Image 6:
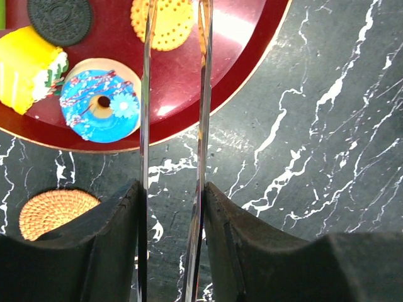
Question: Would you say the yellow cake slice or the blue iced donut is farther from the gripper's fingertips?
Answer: the yellow cake slice

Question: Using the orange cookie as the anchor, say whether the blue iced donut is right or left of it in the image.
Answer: left

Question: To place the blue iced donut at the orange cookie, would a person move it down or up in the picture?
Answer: up

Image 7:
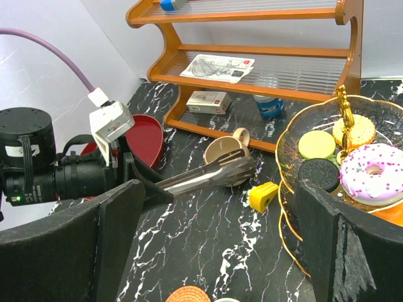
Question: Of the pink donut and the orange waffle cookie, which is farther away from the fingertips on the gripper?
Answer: the orange waffle cookie

